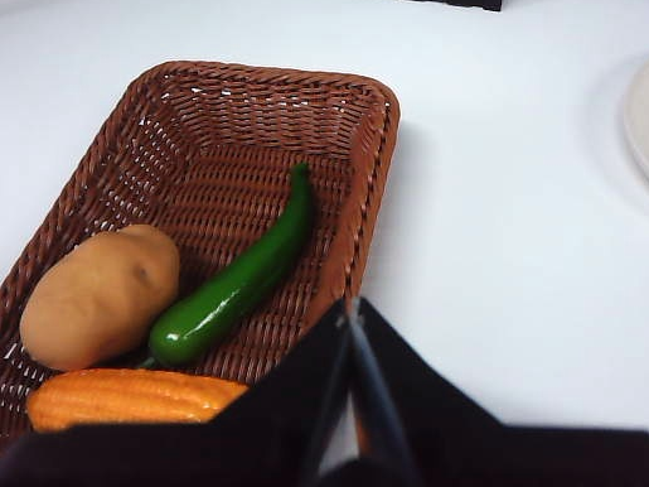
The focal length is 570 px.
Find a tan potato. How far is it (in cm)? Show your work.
Position in the image: (93, 307)
Edges: (68, 255), (137, 345)
Size in pixels = √((137 − 68)² + (345 − 255)²) = 113 px
Actual size ≈ 6.1 cm
Depth = focal length × actual size / size in pixels = 570 × 6.1 / 113 = 30.8 cm
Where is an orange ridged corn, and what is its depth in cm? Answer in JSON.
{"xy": [98, 395], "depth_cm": 28.4}
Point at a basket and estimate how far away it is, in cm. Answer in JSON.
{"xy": [197, 148], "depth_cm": 43.9}
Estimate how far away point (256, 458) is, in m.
0.053
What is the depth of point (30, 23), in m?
0.585
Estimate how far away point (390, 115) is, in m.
0.373
